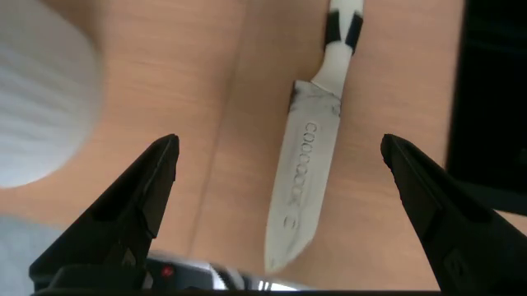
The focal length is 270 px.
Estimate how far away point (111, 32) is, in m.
0.28
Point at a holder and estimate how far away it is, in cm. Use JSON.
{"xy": [37, 90], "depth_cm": 19.7}
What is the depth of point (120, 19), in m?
0.29
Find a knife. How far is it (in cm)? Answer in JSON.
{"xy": [309, 164], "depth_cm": 23.9}
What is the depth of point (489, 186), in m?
0.24
